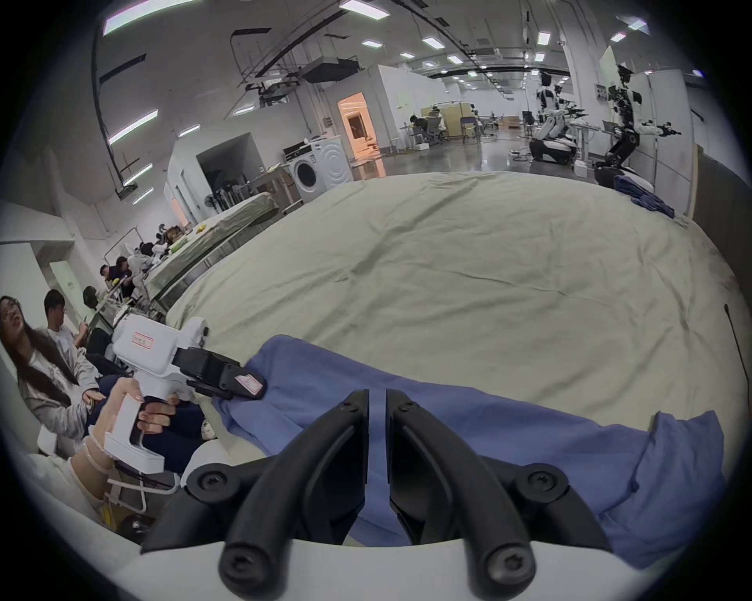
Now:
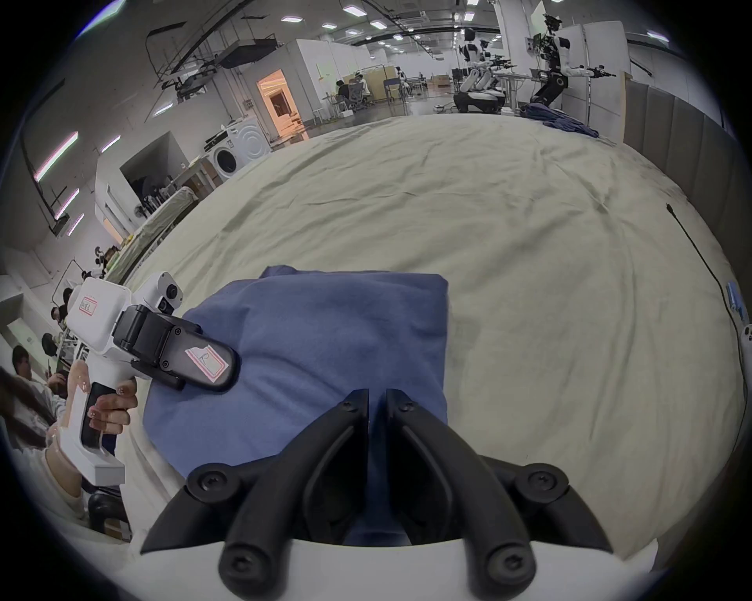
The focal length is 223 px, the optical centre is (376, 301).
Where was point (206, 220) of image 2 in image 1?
[309, 242]
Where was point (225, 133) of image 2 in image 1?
[308, 147]
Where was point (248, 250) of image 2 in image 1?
[399, 310]
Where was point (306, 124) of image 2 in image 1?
[382, 150]
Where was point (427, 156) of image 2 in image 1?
[559, 242]
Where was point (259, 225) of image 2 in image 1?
[402, 280]
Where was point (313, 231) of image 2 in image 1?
[480, 313]
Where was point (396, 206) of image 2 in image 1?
[554, 305]
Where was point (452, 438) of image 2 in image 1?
on the gripper
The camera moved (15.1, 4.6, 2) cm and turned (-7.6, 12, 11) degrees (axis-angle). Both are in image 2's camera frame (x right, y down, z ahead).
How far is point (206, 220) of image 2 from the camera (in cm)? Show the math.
Same point in image 1: (309, 242)
Lens distortion: too large to triangulate
Depth: about 49.5 cm
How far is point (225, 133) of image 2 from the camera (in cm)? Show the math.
Same point in image 1: (308, 147)
Lens distortion: too large to triangulate
Depth: about 167.5 cm
